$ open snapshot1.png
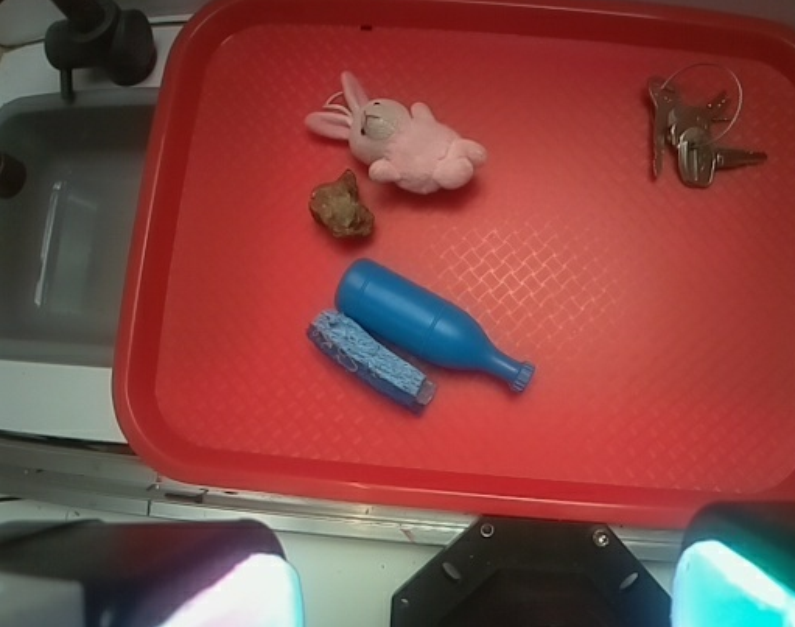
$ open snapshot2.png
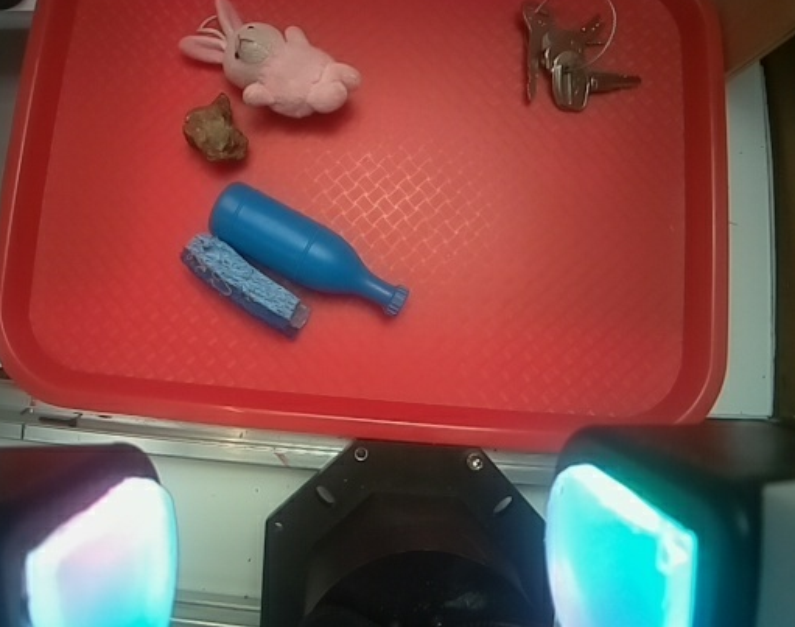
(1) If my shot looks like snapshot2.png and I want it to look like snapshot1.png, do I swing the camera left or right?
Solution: Left
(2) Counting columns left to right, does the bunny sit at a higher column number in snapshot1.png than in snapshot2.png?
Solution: Yes
